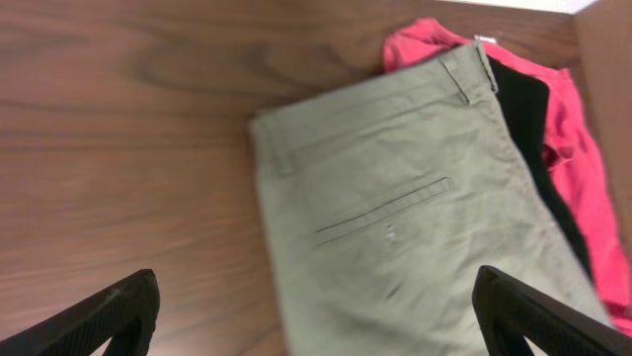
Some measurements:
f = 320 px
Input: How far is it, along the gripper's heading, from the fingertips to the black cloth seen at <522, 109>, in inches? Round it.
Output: 10 in
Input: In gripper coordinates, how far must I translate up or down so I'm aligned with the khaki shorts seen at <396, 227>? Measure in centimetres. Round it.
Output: down by 9 cm
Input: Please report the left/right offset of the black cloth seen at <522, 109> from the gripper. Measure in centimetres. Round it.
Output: right by 22 cm
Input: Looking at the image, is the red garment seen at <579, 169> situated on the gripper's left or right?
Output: right
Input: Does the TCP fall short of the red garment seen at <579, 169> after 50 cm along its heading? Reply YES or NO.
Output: NO
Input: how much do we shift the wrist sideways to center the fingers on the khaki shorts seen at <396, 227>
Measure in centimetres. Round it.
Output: right by 7 cm
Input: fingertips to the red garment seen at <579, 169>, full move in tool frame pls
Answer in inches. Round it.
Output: right by 12 in, then down by 3 in, then forward by 11 in
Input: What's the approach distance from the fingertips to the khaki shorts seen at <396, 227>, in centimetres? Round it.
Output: 17 cm
